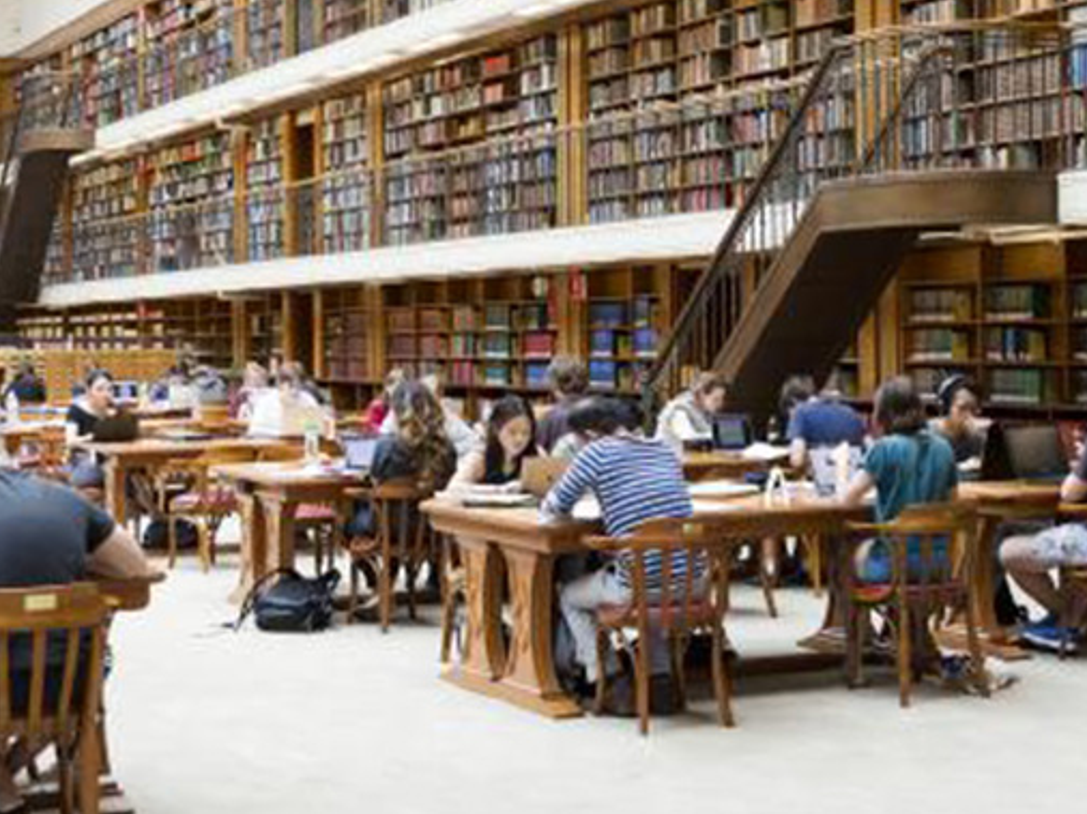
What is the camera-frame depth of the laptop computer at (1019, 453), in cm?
758.6
